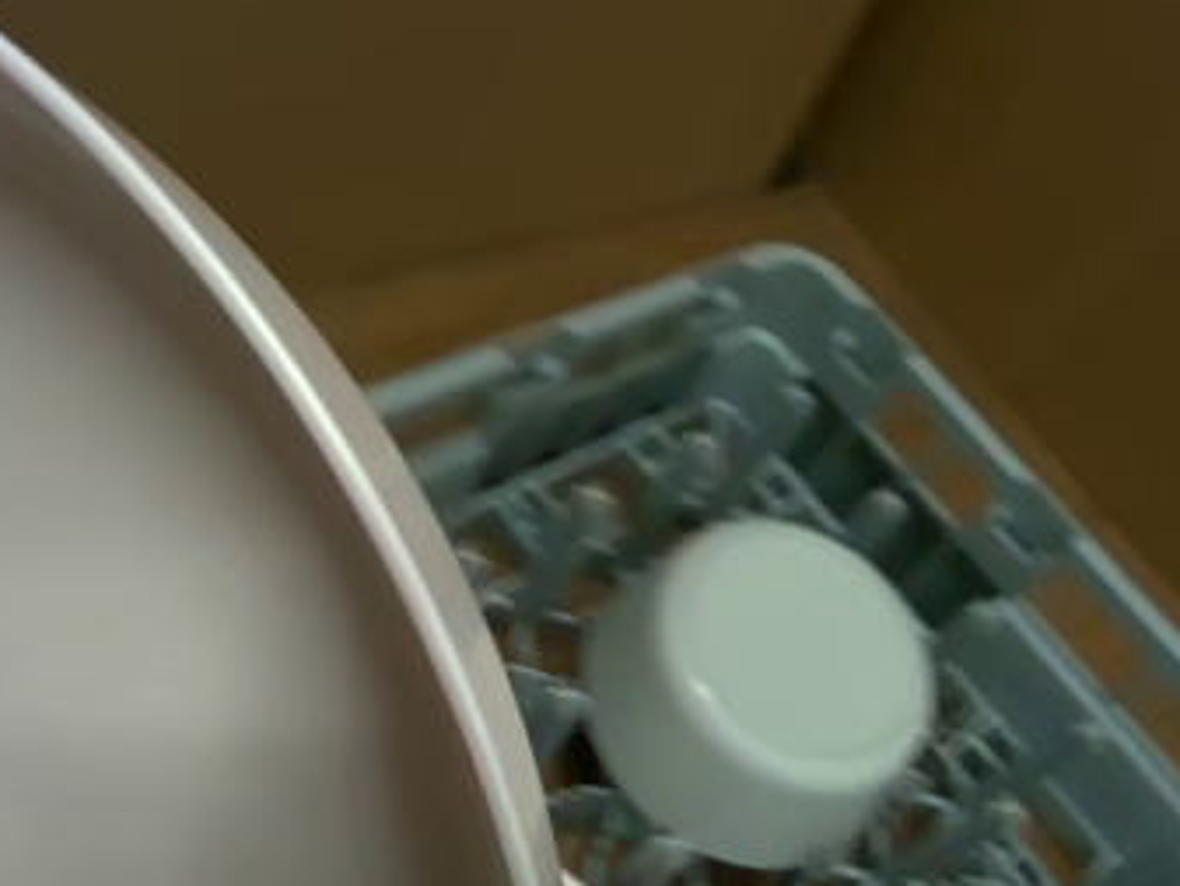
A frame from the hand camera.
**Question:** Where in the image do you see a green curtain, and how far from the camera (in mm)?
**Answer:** I don't see any green curtain in this image.

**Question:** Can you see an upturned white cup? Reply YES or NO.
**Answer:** YES.

